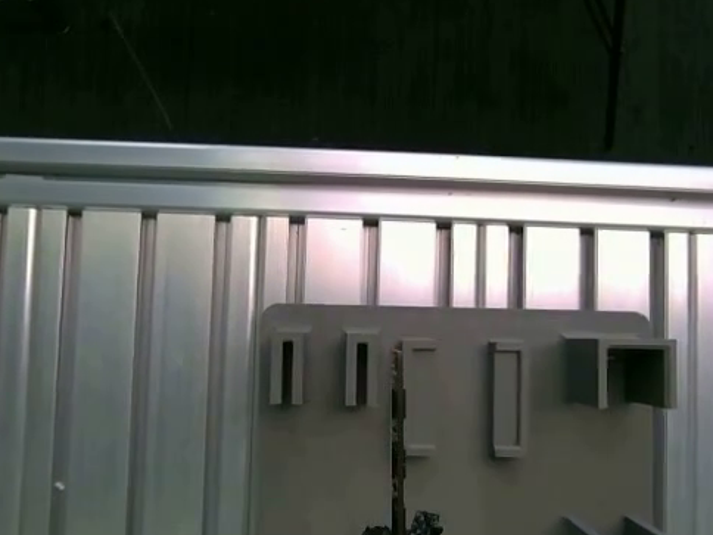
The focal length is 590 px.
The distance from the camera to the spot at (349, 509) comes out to 29.1 centimetres.
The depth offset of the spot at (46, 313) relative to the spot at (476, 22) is -84.7 centimetres.
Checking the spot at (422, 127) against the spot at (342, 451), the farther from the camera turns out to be the spot at (422, 127).
